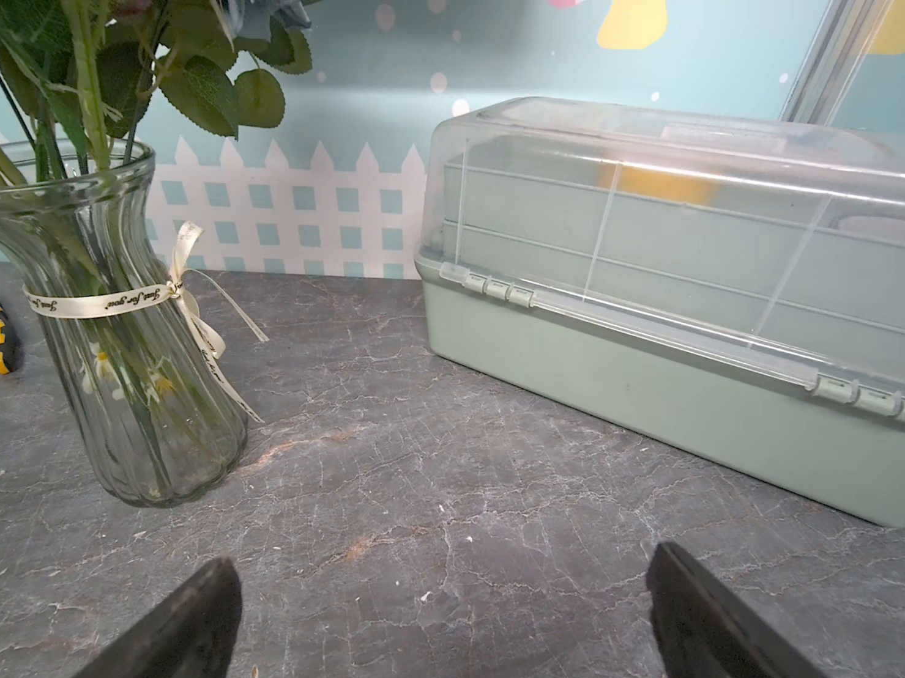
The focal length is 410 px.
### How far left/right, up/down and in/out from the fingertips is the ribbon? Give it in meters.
Left 0.193 m / up 0.008 m / forward 0.151 m

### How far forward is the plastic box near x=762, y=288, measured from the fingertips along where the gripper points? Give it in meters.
~0.196 m

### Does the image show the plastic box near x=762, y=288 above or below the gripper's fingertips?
Above

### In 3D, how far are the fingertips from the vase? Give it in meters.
~0.257 m

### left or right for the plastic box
Right

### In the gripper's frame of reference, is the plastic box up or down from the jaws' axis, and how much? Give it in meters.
Up 0.005 m

